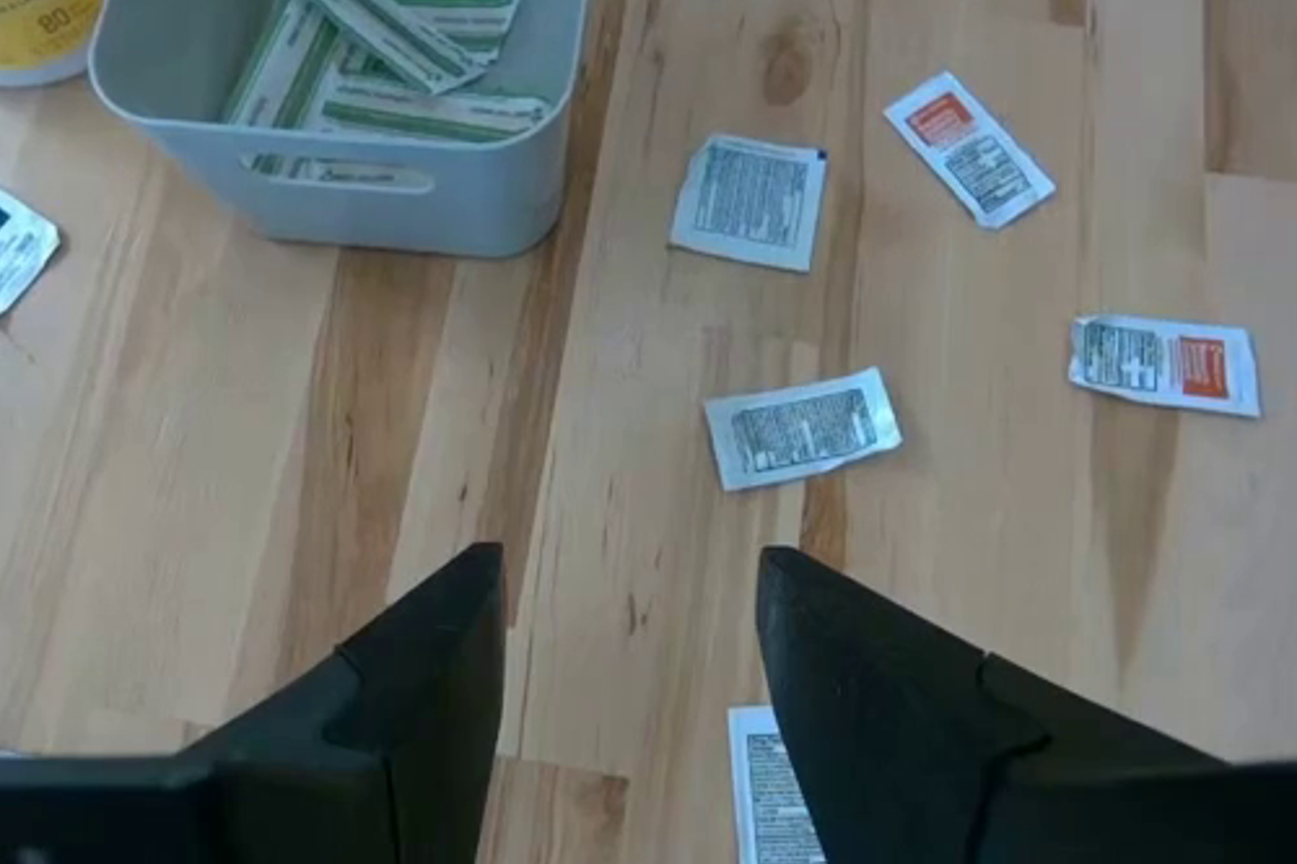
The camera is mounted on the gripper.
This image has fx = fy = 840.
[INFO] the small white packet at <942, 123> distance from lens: 0.312 m
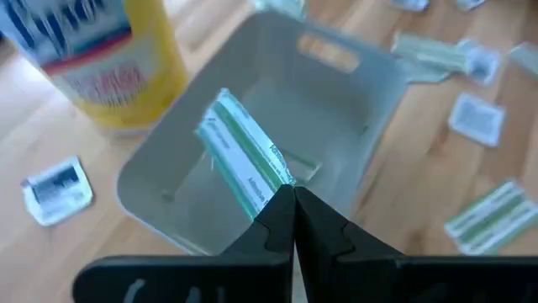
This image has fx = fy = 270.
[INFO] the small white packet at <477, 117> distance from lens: 0.283 m
